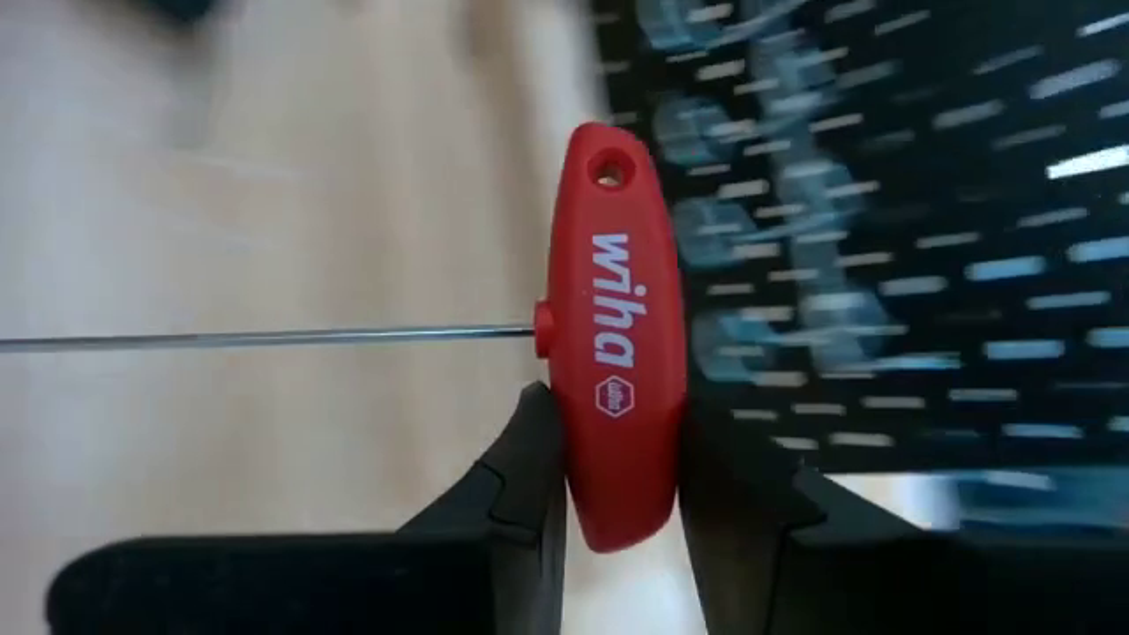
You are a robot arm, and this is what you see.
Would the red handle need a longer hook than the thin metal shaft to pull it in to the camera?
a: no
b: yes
a
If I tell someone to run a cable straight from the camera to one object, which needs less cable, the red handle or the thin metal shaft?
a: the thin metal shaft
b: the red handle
b
